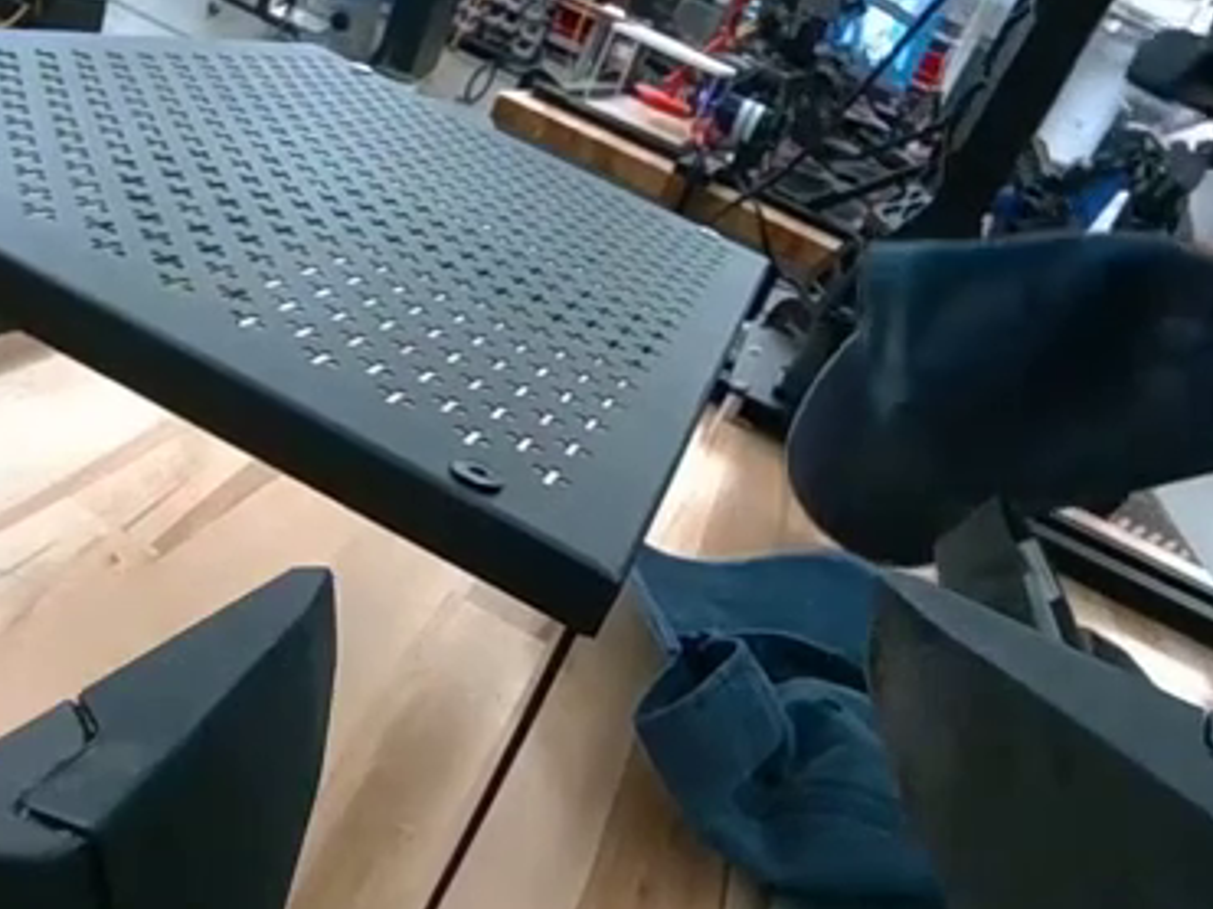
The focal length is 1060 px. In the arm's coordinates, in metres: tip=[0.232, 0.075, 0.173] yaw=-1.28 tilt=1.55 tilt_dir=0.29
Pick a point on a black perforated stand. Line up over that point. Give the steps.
Black perforated stand: pixel (210, 220)
Going straight down, the gripper lands: below the picture
Error right in the picture ≈ -0.078 m
Error up in the picture ≈ 0.135 m
Picture right, in the arm's axes = (cos(yaw), sin(yaw)) = (cos(-1.28), sin(-1.28)) = (0.287, -0.958)
Picture up, in the arm's axes = (-sin(yaw), cos(yaw)) = (0.958, 0.287)
Move = error right × picture right + error up × picture up = -0.078 × (0.287, -0.958) + 0.135 × (0.958, 0.287) = (0.107, 0.113) m
New position = tip + move = (0.232, 0.075) + (0.107, 0.113) = (0.339, 0.188) m
Distance to move = √(0.107² + 0.113²) = 0.156 m
Already lined up (within 0.02 m)? 0.156 ≥ 0.02, so no
